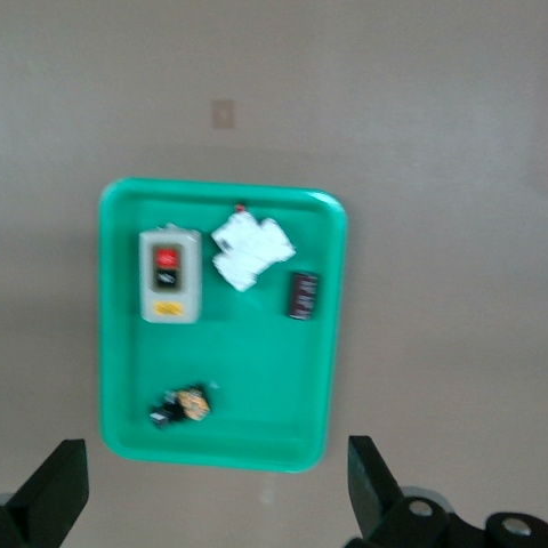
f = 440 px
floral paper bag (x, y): Not in view.
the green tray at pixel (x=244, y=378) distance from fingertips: 37 cm.
